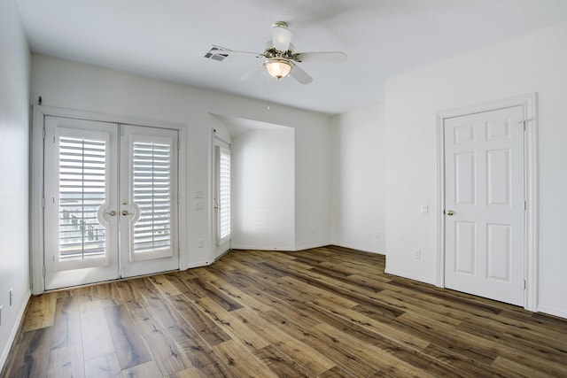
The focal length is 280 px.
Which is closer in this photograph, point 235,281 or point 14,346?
point 14,346

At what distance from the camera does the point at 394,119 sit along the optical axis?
4.05 metres

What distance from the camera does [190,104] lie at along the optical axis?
4.33 meters

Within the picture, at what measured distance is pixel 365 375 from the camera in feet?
6.06

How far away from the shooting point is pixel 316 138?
6000mm

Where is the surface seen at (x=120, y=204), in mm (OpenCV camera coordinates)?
(-2180, 202, 3760)

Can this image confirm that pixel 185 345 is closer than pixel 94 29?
Yes

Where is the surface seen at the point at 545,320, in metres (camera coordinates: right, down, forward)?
(2.44, 1.23, 2.61)

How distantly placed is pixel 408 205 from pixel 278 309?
2283mm

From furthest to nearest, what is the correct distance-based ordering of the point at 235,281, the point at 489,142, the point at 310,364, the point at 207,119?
the point at 207,119
the point at 235,281
the point at 489,142
the point at 310,364

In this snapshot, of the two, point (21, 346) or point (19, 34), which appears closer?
point (21, 346)

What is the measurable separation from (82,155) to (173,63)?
162cm

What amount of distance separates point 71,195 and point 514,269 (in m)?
5.14

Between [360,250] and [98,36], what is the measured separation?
527 centimetres

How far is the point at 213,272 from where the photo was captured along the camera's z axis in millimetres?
4184

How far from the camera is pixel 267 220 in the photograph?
5.71m

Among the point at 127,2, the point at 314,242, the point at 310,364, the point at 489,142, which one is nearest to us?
the point at 310,364

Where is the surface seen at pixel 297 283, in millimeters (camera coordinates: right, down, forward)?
(180, 1245, 3684)

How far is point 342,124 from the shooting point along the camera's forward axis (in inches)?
237

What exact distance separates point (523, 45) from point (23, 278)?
223 inches

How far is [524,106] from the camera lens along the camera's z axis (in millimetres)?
2914

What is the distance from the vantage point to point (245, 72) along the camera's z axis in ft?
12.6

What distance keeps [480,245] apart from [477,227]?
0.67ft
